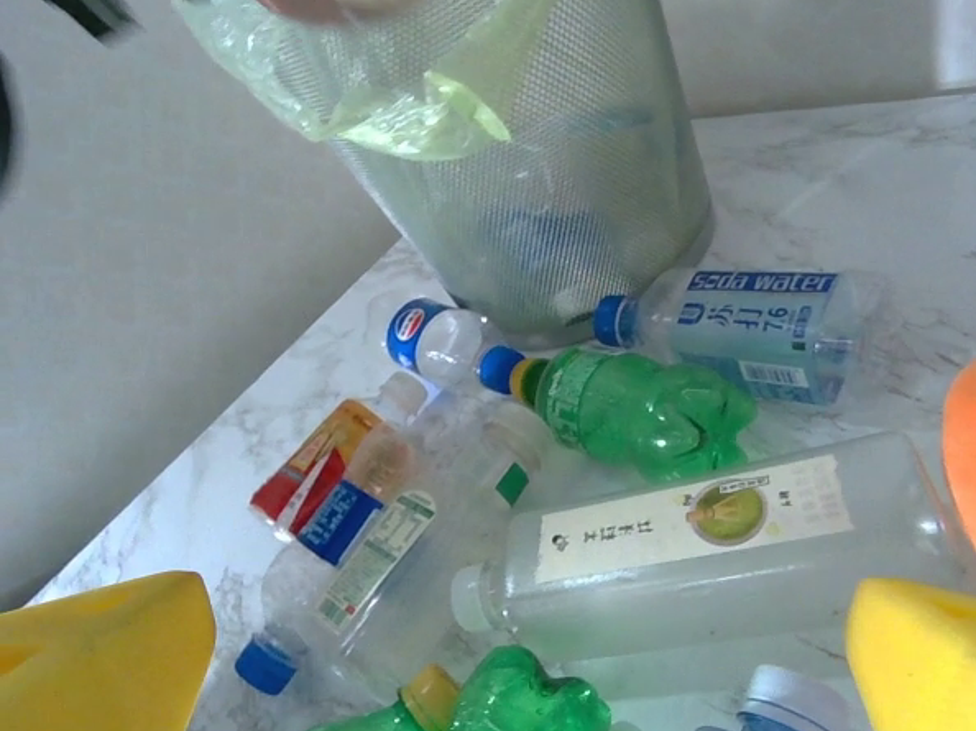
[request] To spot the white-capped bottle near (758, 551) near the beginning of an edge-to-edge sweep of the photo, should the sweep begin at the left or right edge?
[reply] Right
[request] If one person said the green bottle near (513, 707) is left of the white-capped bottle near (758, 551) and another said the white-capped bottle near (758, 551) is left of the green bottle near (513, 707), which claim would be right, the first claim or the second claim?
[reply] The first claim
